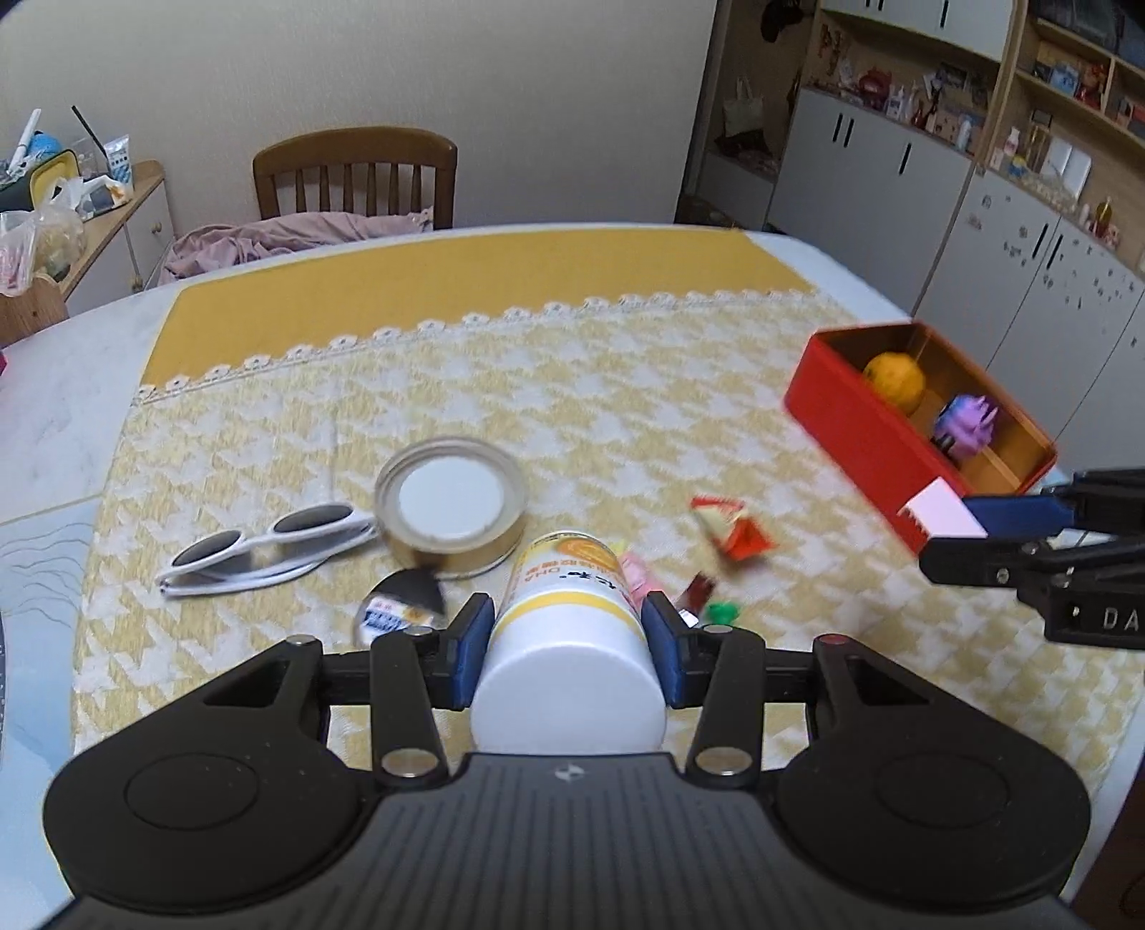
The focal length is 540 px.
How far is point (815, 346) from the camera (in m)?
0.34
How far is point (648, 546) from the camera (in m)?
0.28
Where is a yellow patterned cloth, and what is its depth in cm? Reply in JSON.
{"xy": [626, 408], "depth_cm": 36.0}
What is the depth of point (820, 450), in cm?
35.6
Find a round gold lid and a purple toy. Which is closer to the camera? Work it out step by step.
Round gold lid: at (451, 498), depth ≈ 26.5 cm
Purple toy: at (964, 428), depth ≈ 33.2 cm
Depths: 26.5 < 33.2
Closer: round gold lid
